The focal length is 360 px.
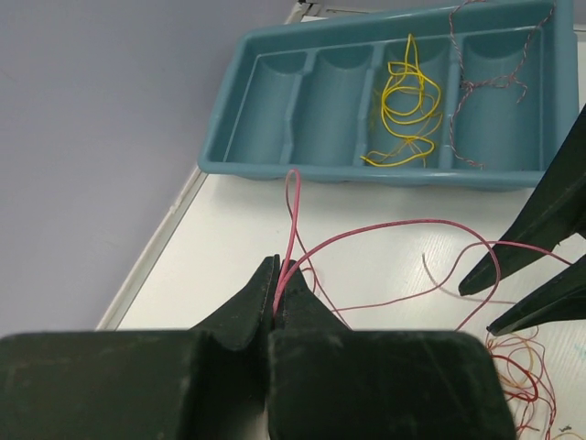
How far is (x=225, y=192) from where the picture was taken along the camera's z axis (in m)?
0.663

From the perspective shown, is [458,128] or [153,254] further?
[153,254]

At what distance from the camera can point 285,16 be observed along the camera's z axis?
0.791m

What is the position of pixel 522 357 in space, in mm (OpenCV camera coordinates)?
(270, 157, 423)

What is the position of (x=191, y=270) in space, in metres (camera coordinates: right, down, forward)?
(-0.181, 0.079, 0.623)

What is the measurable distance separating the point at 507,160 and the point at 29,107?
2.081ft

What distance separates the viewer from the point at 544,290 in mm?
161

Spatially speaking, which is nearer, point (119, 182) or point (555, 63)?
point (555, 63)

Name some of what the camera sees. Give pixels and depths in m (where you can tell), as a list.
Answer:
- red cable strand [394, 227]
- teal compartment tray [275, 110]: 0.677 m
- thin twisted strand [494, 82]
- yellow cable [407, 101]

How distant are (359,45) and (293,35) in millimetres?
118

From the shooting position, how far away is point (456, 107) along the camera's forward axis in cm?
48.7

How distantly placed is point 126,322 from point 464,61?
2.334 feet

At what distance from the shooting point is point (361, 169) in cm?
48.2

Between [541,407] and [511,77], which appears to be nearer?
[541,407]

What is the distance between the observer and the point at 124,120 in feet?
1.831

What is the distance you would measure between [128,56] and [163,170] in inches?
7.81

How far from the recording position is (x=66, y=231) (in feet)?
1.768

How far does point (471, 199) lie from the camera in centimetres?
51.1
